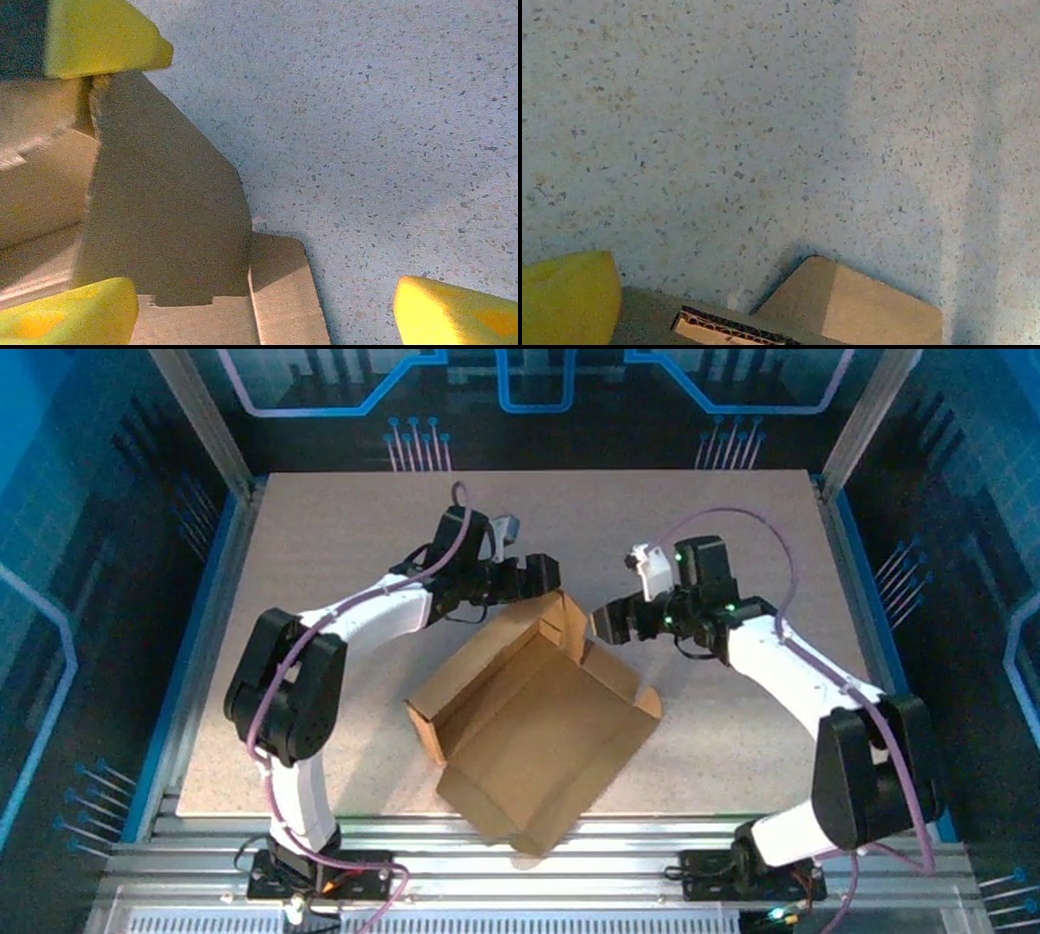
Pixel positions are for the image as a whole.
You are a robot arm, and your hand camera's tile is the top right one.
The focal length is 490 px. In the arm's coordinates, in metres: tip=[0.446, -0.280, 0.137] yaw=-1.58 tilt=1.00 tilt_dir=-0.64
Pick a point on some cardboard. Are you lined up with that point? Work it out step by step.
Cardboard: pixel (849, 310)
Where the gripper would land if it went straight down: (611, 257)
Error right in the image ≈ 0.119 m
Error up in the image ≈ -0.028 m
Image right, in the arm's axes = (cos(yaw), sin(yaw)) = (cos(-1.58), sin(-1.58)) = (-0.009, -1.000)
Image up, in the arm's axes = (-sin(yaw), cos(yaw)) = (1.000, -0.009)
Move = error right * image right + error up * image up = 0.119 * (-0.009, -1.000) + (-0.028) * (1.000, -0.009) = (-0.029, -0.119) m
Target = tip + move = (0.446, -0.280) + (-0.029, -0.119) = (0.417, -0.399) m
Length of the move = sqrt((-0.029)^2 + (-0.119)^2) = 0.122 m
Lined up (within 0.02 m)? 0.122 >= 0.02, so no
